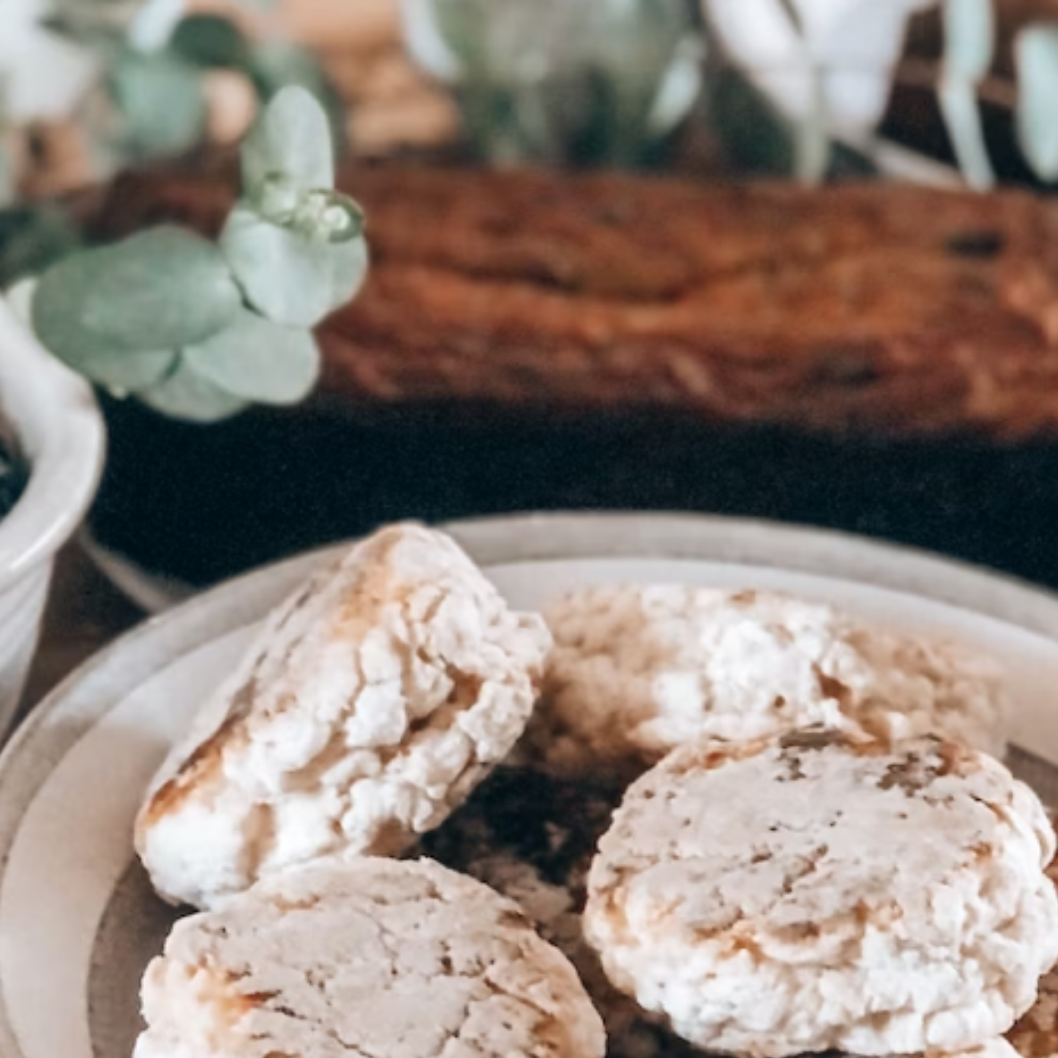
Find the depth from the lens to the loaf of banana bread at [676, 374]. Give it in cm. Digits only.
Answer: 58.3
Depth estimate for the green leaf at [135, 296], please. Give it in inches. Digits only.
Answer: 21.1
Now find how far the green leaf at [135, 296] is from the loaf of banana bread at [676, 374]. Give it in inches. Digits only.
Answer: 4.3
